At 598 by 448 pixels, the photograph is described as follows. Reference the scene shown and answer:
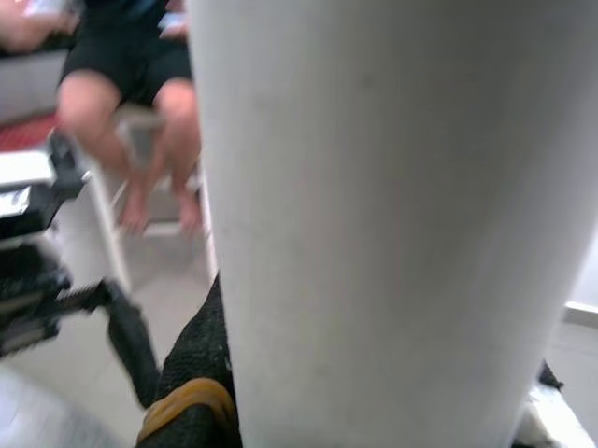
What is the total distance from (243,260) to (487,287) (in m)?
0.037

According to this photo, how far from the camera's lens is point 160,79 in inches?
37.34

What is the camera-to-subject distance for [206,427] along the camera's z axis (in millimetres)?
64

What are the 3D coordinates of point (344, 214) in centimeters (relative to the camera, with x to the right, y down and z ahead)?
(0.6, -0.1, 5.4)

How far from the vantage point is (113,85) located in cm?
92.6

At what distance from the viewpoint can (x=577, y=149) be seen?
0.170ft

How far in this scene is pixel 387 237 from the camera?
2.11 inches

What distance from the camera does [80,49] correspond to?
2.972 feet

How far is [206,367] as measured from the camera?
69 mm

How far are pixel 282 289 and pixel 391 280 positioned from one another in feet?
0.054

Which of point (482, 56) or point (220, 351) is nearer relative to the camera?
point (482, 56)

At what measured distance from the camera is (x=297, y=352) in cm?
6.2

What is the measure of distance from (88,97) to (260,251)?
1.023 meters

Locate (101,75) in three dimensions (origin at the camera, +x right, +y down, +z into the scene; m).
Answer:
(-0.482, -0.352, 0.916)

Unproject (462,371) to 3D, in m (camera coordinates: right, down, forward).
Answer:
(0.026, 0.024, 0.060)

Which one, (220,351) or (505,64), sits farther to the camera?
(220,351)

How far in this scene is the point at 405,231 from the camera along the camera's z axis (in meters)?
0.053

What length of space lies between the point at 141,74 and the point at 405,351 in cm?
105.5
